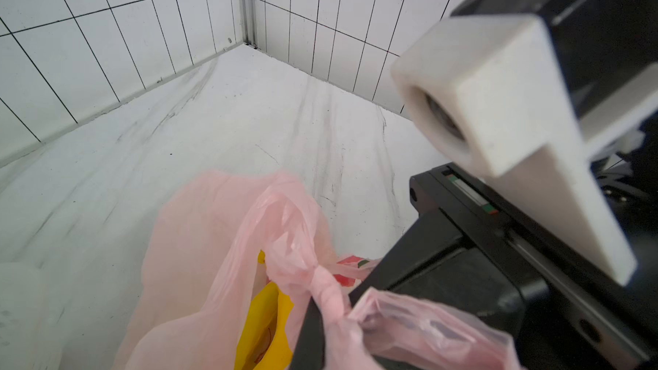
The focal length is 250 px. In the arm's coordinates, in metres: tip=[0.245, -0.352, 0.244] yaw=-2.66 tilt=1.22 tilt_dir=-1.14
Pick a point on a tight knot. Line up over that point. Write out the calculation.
Tight knot: at (320, 278)
Spot straight below the gripper: (318, 303)
Error right in the image ≈ 0.001 m
Error up in the image ≈ 0.005 m
Image right, in the arm's axes = (cos(yaw), sin(yaw)) = (cos(-2.66), sin(-2.66)) = (-0.886, -0.463)
Image up, in the arm's axes = (-sin(yaw), cos(yaw)) = (0.463, -0.886)
Move = error right × image right + error up × image up = 0.001 × (-0.886, -0.463) + 0.005 × (0.463, -0.886) = (0.001, -0.005) m
Goal = tip + move = (0.245, -0.352) + (0.001, -0.005) = (0.246, -0.357) m
Length of the move = √(0.001² + (-0.005)²) = 0.005 m
Lined up already (within 0.02 m)? 0.005 < 0.02, so yes
